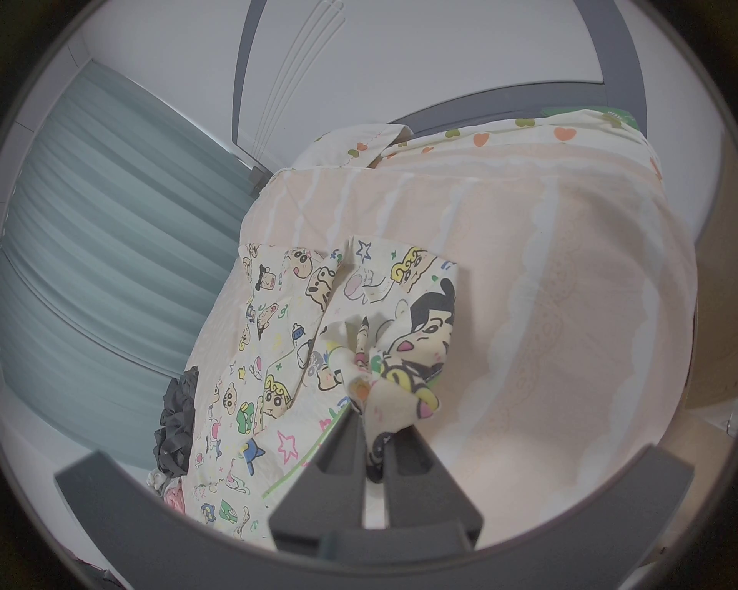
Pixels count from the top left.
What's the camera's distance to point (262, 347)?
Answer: Roughly 0.252 meters
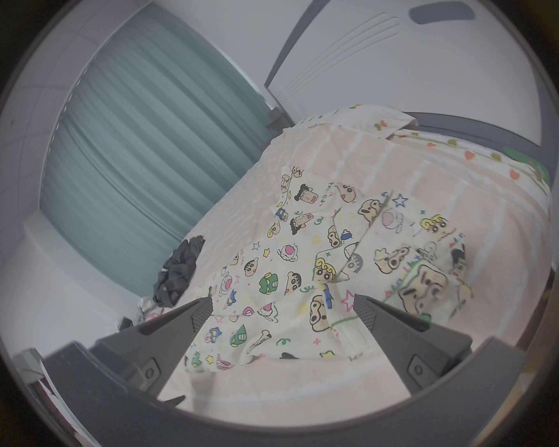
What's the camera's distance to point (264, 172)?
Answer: Roughly 0.777 meters
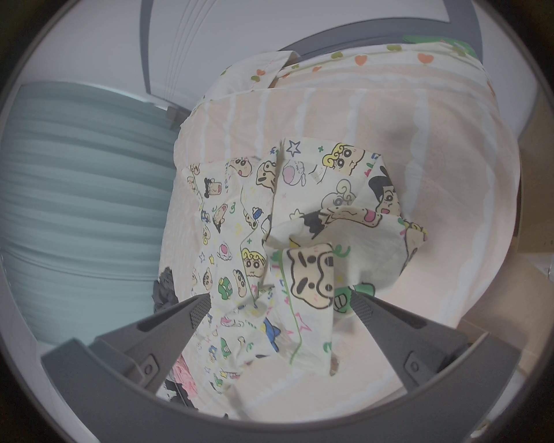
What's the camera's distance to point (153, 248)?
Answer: Roughly 1.275 meters
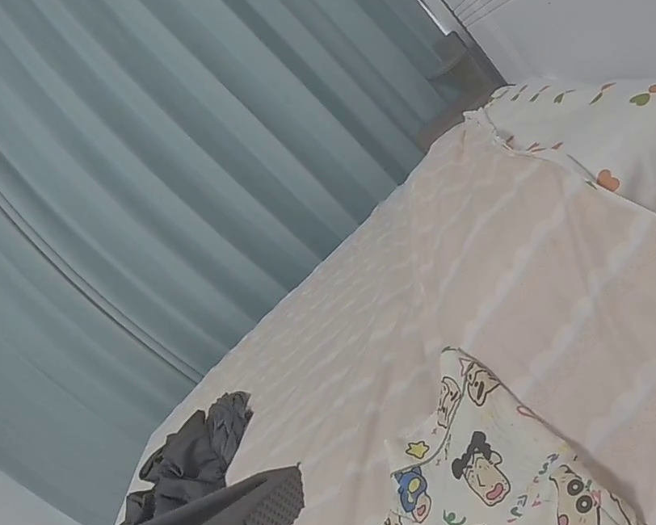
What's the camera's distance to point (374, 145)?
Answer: Roughly 1.561 meters
